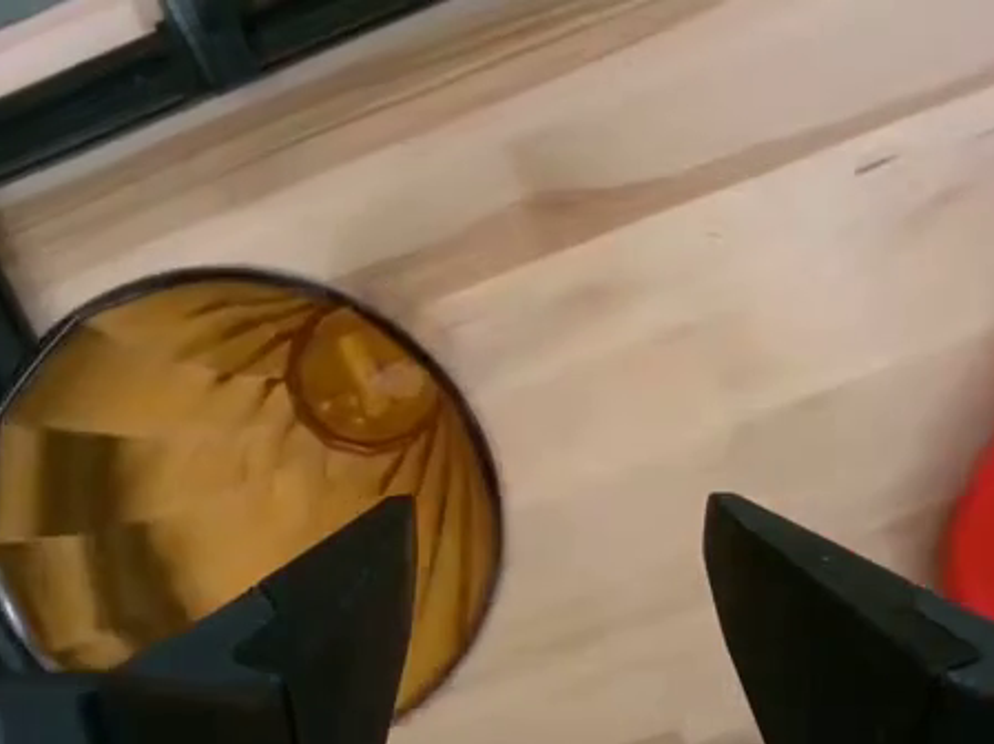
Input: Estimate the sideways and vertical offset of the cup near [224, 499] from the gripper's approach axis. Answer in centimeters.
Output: left 12.4, then down 8.0
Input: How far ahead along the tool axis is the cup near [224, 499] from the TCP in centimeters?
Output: 16.2
